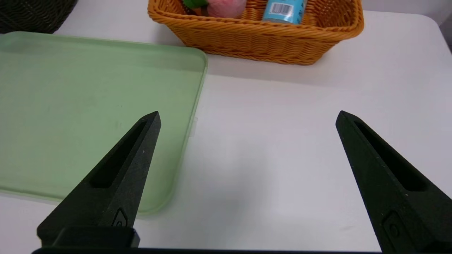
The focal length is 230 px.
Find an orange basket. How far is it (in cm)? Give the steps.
Pixel: (247, 38)
Edges: (173, 32), (360, 32)
Apparent size = 360 − 173 = 187 px
Physical size ≈ 25.6 cm
Depth = focal length × physical size ÷ apparent size = 230 × 25.6 ÷ 187 = 31.5 cm
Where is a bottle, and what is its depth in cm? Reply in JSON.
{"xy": [284, 11], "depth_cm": 32.4}
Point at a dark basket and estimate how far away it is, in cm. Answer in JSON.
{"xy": [38, 16], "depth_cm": 38.3}
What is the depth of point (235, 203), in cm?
26.7
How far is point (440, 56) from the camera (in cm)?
38.3
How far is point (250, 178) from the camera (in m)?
0.281
